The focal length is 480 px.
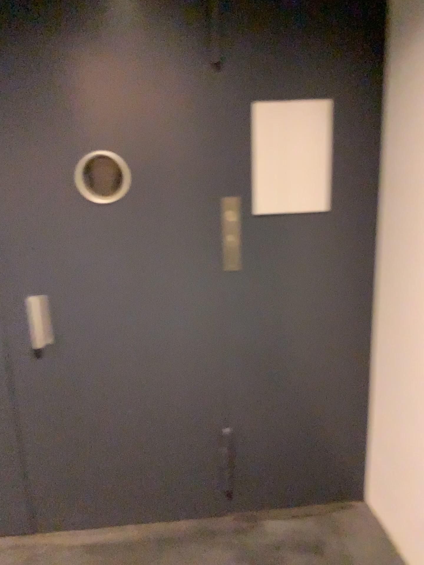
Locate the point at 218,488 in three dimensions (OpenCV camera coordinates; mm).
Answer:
(34, 957, 2156)

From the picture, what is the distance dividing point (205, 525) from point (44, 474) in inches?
29.8

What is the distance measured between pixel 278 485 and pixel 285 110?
1634 millimetres

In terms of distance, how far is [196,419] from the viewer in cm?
210

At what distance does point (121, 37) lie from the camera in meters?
1.71

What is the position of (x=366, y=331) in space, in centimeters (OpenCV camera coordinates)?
(66, 23, 203)

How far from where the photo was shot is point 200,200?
6.17 ft

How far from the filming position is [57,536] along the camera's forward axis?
6.93ft

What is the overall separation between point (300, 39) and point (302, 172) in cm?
48

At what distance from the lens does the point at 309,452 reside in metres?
2.21

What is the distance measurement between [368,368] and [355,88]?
1124 millimetres

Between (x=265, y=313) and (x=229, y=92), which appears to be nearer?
(x=229, y=92)

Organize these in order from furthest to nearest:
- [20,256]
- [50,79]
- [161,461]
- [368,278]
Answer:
1. [161,461]
2. [368,278]
3. [20,256]
4. [50,79]

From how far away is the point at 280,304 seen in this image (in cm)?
200

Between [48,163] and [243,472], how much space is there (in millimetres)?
1559

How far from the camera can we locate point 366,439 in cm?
210

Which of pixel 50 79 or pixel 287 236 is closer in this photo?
pixel 50 79

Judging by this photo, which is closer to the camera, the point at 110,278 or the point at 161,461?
the point at 110,278

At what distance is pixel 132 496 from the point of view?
2141 millimetres

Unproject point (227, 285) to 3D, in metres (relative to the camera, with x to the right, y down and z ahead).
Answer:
(0.07, 0.03, 1.96)

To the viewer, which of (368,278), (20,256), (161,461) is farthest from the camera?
(161,461)

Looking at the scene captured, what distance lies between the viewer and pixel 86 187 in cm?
182

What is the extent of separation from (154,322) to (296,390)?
702mm
